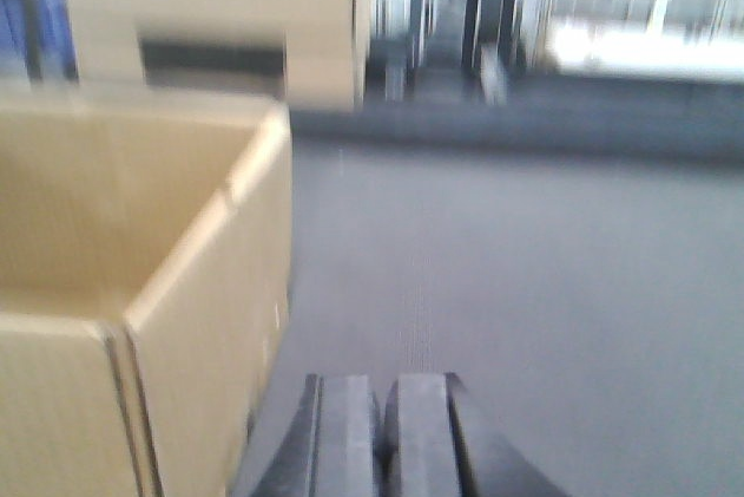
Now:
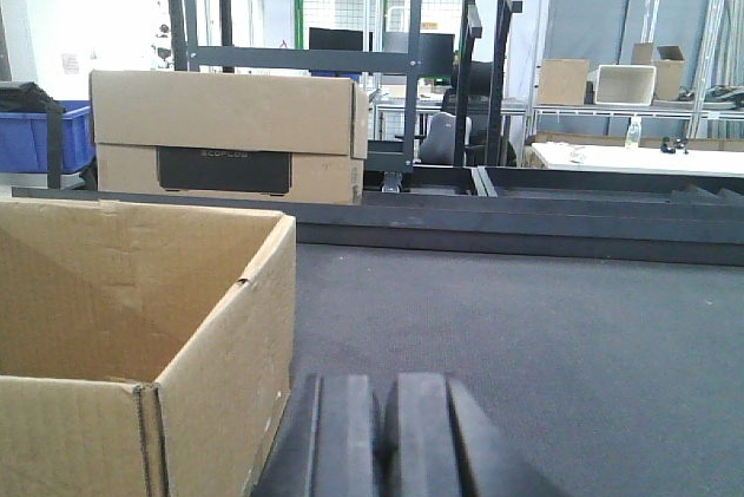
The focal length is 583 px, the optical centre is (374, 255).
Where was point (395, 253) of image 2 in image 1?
[399, 161]
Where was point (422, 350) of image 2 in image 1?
[427, 268]
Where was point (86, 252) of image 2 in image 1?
[62, 157]
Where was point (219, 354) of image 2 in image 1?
[207, 287]
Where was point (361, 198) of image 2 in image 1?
[363, 94]
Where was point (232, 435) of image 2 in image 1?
[225, 368]
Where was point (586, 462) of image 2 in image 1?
[595, 391]
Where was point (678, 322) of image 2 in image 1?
[695, 243]
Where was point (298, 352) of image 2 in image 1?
[297, 268]
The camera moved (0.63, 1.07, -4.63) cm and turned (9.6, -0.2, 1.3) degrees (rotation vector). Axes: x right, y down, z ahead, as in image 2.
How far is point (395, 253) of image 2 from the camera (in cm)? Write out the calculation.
Match in image 1: (399, 161)
Lens distortion: small
With the camera's turn undone = (399, 161) rotated by (-9.6, 0.2, -1.3) degrees = (400, 259)
Shift in y = 259 − 253 = 6 px, too small to triangulate
Depth ≈ 103.8 cm
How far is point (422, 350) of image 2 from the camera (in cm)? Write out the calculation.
Match in image 1: (427, 268)
Lens distortion: small
With the camera's turn undone = (427, 268) rotated by (-9.6, 0.2, -1.3) degrees = (431, 366)
Shift in y = 366 − 350 = 16 px
Pixels from centre = 366 − 255 = 111 px
Depth = (focal length × move down − pixels from centre × move ahead) ÷ shift = (583 × 1.07 − 111 × (-4.63)) ÷ 16 = (623.81 − (-513.93)) ÷ 16 = 1137.74 ÷ 16 = 71.1 cm
